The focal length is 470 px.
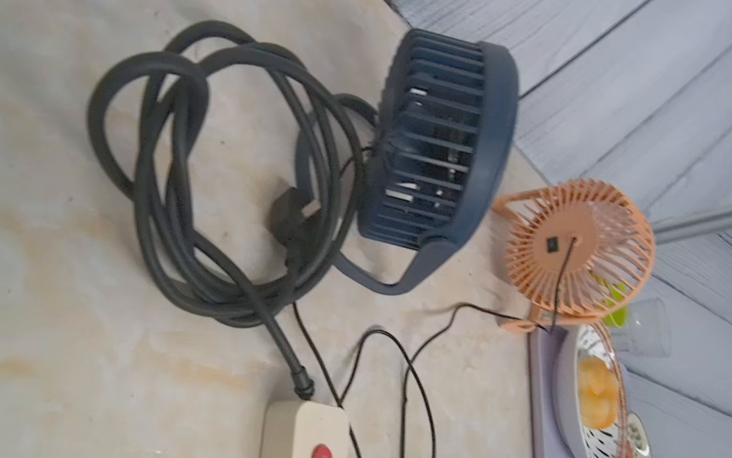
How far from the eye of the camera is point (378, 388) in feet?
1.144

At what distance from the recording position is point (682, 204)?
0.836 m

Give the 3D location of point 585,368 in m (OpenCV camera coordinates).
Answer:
(0.268, 0.166, 0.608)

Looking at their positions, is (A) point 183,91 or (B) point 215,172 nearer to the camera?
(A) point 183,91

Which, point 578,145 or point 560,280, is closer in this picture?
point 560,280

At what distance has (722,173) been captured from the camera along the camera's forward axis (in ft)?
2.502

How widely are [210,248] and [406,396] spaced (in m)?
0.208

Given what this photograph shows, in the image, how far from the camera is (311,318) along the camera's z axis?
0.311m

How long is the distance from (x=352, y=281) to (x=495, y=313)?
0.221 meters

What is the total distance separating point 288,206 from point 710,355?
31.31 inches

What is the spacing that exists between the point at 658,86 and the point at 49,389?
0.662 metres

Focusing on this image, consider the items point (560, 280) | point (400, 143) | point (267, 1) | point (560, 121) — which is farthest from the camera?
point (560, 121)

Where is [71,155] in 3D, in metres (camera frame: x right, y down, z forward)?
(-0.142, -0.033, 0.214)

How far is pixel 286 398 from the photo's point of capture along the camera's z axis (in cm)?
27.8

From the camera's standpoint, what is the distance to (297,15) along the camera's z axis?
0.373 meters

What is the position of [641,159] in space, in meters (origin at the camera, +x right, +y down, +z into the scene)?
(0.372, -0.081, 0.727)

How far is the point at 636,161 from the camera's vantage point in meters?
0.730

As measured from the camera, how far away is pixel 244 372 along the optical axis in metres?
0.259

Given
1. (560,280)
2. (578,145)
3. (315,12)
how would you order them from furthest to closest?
(578,145)
(560,280)
(315,12)

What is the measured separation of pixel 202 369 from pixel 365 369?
0.139 m

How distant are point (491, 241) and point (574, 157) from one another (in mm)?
240

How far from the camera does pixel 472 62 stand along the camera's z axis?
0.282 m

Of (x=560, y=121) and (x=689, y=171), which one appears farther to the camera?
(x=689, y=171)
